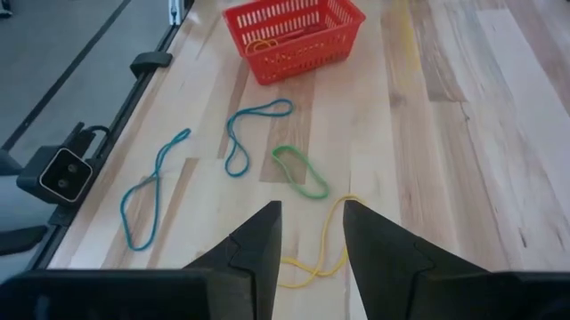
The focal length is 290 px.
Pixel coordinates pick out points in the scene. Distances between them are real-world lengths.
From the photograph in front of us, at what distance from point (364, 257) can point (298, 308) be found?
0.164 m

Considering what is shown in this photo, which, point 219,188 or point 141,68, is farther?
point 141,68

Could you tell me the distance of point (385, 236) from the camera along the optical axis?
0.075 metres

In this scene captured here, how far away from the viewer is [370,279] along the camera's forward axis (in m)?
0.081

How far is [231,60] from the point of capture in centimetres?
40.9

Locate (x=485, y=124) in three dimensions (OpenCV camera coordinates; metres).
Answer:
(0.209, -0.040, 0.301)

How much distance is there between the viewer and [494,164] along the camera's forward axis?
275 millimetres

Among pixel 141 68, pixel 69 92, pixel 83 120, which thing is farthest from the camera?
pixel 69 92

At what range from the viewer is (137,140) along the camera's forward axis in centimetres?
34.3

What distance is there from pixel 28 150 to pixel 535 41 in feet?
6.902

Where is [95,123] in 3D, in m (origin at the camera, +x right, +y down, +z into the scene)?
(-1.071, -0.219, 1.608)

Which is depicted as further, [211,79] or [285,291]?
[211,79]

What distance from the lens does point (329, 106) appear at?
34.0cm

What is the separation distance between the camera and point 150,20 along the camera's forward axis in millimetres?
2201

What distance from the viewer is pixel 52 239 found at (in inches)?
11.11

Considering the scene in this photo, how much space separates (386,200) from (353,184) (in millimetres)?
33

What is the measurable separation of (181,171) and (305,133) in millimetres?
141
